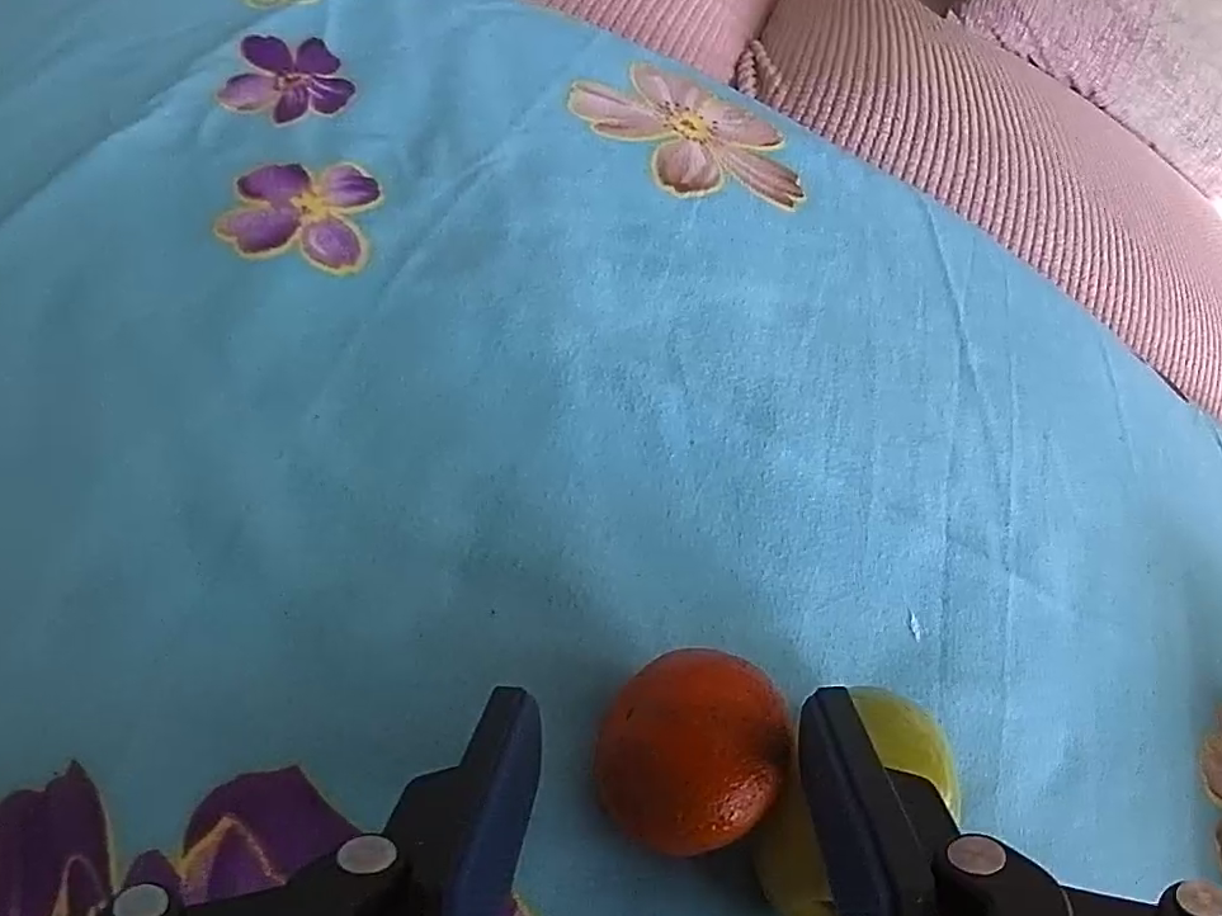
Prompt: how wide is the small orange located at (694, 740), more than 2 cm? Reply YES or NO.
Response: YES

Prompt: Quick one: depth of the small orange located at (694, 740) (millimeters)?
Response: about 117 mm

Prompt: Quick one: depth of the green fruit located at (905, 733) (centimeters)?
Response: about 13.5 cm

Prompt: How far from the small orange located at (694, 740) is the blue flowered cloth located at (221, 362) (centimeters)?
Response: about 11.9 cm

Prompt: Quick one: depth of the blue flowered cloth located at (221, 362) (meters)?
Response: about 0.141 m

